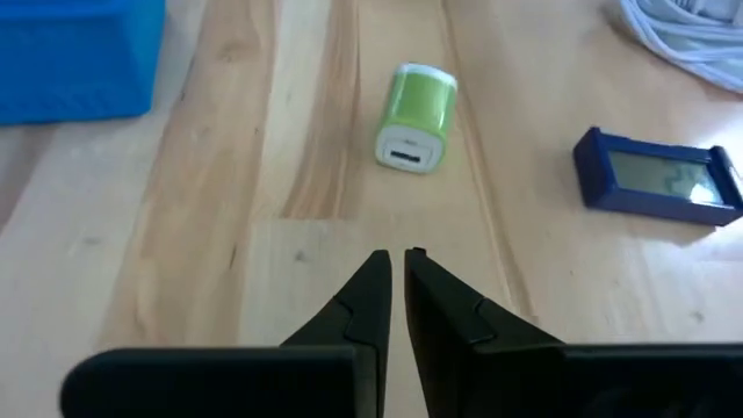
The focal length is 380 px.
Question: If a laser pointer's dot moved from the dark blue rectangle seen at <657, 174> to the small green-and-white block seen at <415, 114> on a screen displaying this picture, would it travel left or right?
Answer: left

Question: If the dark blue rectangle seen at <657, 174> were exchanged with the small green-and-white block seen at <415, 114>, would the dark blue rectangle seen at <657, 174> have to travel rightward in the camera's view?
Answer: no

